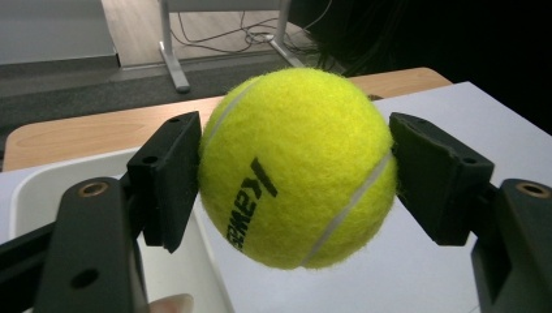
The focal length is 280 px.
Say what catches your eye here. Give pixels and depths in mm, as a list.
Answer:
- tray (41, 196): 183 mm
- ball (296, 164): 62 mm

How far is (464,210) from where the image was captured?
0.07 metres

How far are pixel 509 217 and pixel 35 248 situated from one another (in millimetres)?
106

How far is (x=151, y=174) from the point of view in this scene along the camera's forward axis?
6.8cm

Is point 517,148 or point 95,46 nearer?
point 517,148

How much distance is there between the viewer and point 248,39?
7.189ft

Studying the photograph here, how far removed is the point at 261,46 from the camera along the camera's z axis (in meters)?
2.14

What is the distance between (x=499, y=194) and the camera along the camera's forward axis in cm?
6.8

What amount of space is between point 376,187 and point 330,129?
19 millimetres

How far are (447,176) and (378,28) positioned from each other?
6.028 feet

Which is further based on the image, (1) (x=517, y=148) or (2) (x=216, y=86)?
(2) (x=216, y=86)

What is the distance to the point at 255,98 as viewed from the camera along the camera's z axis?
0.228 ft

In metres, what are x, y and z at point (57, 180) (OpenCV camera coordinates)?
(-0.148, 0.016, 0.190)

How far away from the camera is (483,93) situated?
0.59m

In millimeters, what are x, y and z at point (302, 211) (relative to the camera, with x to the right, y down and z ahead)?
(6, 12, 64)

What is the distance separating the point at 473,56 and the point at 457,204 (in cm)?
146.5

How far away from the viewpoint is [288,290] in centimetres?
24.6

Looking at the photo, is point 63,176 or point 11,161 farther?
point 11,161
